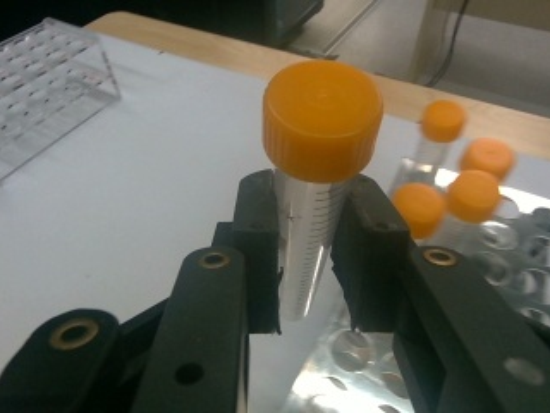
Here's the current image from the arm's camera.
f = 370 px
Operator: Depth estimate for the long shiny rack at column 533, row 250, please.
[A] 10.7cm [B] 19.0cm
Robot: [B] 19.0cm
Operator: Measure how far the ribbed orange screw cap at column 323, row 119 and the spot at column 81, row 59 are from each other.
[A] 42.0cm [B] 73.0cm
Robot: [A] 42.0cm
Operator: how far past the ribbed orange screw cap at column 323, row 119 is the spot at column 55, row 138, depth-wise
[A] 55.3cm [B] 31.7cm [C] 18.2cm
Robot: [B] 31.7cm
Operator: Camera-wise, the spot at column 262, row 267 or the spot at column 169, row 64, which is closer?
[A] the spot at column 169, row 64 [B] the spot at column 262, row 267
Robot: [B] the spot at column 262, row 267
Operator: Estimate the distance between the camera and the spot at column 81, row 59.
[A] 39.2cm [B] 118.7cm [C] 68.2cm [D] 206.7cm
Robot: [A] 39.2cm
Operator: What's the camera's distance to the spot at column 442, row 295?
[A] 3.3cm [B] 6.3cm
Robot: [B] 6.3cm
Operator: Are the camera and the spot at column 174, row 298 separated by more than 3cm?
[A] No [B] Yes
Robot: [B] Yes
